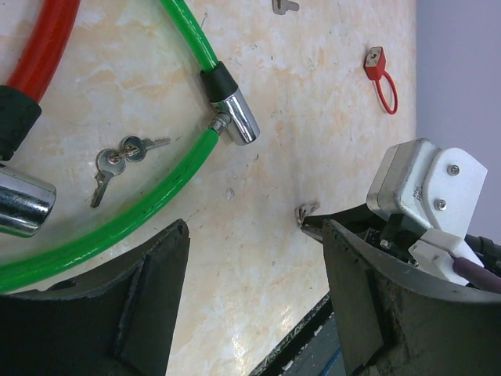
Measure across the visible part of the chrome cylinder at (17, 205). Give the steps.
Real size: about 2.3 cm
Opposite edges: (7, 232), (29, 177)
Apparent size = sqrt((29 - 7)^2 + (232 - 177)^2) = 59 px
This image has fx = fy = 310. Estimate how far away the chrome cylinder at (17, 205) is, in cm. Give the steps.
Distance = focal length * real size / apparent size = 310 * 2.3 / 59 = 12.1 cm
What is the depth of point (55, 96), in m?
0.14
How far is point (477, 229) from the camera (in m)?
0.69
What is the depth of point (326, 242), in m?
0.14
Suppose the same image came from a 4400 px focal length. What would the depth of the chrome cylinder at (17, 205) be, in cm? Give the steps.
Distance = focal length * real size / apparent size = 4400 * 2.3 / 59 = 171.5 cm
